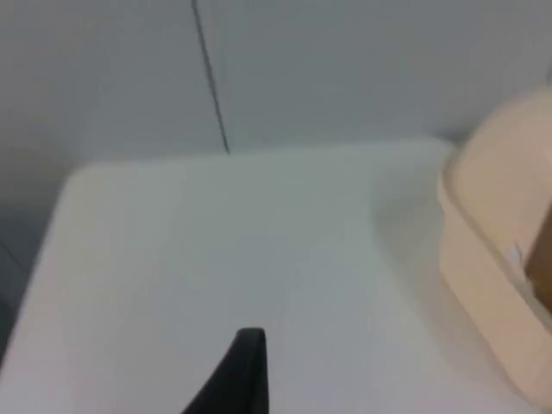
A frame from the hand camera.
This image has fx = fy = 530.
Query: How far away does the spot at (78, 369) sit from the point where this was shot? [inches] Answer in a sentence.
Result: The camera is separated from the spot at (78, 369) by 20.7 in.
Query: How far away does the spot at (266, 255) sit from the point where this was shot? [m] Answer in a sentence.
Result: Relative to the camera, the spot at (266, 255) sits at a depth of 0.597 m.
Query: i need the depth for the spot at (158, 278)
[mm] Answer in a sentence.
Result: The distance from the camera to the spot at (158, 278) is 590 mm.
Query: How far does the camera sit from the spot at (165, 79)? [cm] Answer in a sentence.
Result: The depth of the spot at (165, 79) is 62.4 cm.
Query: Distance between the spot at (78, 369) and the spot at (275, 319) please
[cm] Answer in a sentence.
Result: The real-world distance between the spot at (78, 369) and the spot at (275, 319) is approximately 20.0 cm.
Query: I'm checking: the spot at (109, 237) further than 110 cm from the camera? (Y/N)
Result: N.
